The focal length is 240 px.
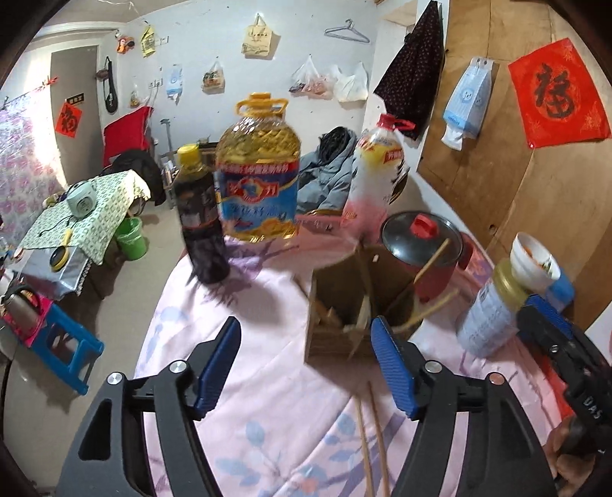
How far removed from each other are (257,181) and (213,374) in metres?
0.38

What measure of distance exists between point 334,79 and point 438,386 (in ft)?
7.89

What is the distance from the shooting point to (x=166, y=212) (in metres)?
1.96

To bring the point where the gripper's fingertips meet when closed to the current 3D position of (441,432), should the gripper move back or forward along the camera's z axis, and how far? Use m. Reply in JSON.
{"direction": "back", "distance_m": 0.084}

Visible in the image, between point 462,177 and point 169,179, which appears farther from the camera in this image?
point 169,179

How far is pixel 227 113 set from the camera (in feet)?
6.44

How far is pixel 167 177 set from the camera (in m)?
1.85

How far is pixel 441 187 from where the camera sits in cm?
91.9

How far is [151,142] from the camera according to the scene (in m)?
1.99

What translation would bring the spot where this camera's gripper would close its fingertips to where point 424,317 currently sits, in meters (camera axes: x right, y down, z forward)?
(0.150, 0.039, 0.141)

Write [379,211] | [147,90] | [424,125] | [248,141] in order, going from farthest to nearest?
[147,90], [424,125], [379,211], [248,141]

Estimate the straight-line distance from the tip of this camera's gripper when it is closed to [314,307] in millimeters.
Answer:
139

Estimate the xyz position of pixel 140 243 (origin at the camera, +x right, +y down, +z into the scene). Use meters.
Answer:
(-1.256, -0.122, 1.451)

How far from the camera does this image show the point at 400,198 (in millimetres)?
1336

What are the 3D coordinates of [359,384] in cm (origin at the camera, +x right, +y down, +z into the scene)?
(8.3, 19.9, 33.3)

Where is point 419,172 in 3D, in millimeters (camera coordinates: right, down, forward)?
(598, -468, 1102)

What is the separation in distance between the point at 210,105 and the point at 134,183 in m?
1.17

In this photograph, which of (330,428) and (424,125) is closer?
(330,428)

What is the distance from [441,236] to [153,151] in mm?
2898

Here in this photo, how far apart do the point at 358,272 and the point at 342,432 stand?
9.36 inches

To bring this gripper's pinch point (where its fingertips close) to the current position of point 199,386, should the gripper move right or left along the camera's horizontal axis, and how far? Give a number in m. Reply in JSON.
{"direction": "left", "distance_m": 0.038}

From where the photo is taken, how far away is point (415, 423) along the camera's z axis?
0.28 meters

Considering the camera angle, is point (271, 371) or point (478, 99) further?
point (478, 99)

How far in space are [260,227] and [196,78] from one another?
2.33 m

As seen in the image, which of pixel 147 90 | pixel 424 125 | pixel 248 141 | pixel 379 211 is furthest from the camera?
pixel 147 90

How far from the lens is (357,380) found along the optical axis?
0.34 m

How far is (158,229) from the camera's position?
175.2 cm
